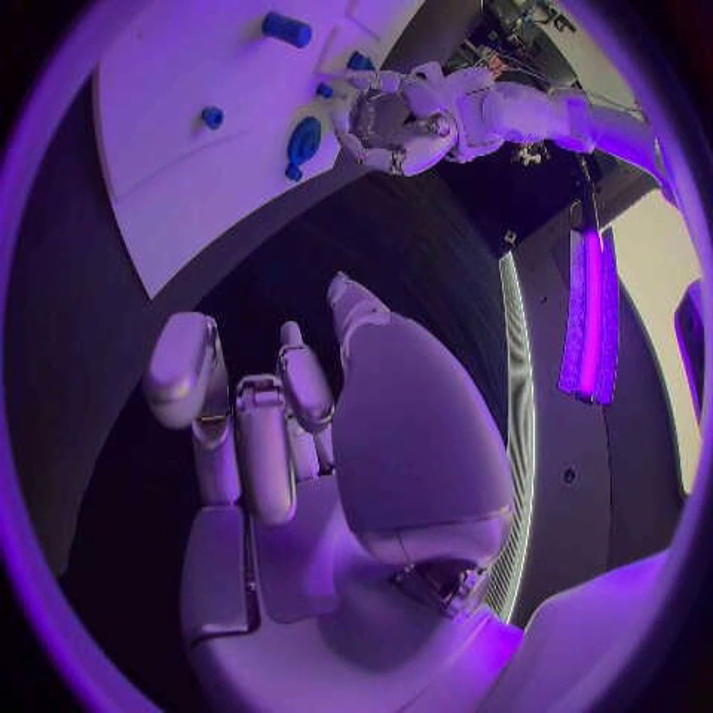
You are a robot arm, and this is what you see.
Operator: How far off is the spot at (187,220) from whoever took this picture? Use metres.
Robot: 0.142 m
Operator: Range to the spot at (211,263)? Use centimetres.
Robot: 23.5 cm
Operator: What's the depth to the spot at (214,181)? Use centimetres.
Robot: 14.3 cm
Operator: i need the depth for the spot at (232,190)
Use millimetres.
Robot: 175 mm
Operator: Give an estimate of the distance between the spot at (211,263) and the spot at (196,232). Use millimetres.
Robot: 79 mm
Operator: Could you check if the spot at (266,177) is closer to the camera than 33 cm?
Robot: yes
